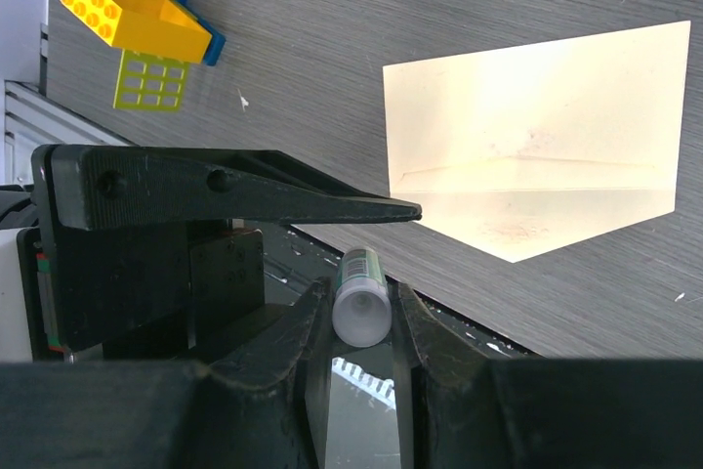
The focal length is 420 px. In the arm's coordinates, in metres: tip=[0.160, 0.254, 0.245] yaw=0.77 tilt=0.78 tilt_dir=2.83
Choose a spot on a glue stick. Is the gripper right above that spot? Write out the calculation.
Glue stick: pixel (360, 317)
Where the gripper would land: (483, 211)
Offset right in the image: about 0.009 m, after correcting for the viewing angle (in raw pixels, the point is left of the landing spot)
Offset up in the image: about -0.001 m
Image right, in the arm's axes = (cos(yaw), sin(yaw)) = (cos(0.77), sin(0.77)) = (0.718, 0.696)
Image up, in the arm's axes = (-sin(yaw), cos(yaw)) = (-0.696, 0.718)
Move = offset right * image right + offset up * image up = 0.009 * (0.718, 0.696) + (-0.001) * (-0.696, 0.718) = (0.007, 0.006) m
New position = tip + move = (0.160, 0.254) + (0.007, 0.006) = (0.167, 0.260) m
Length of the move = sqrt(0.007^2 + 0.006^2) = 0.009 m
Lined up (within 0.02 m)? 0.009 < 0.02, so yes
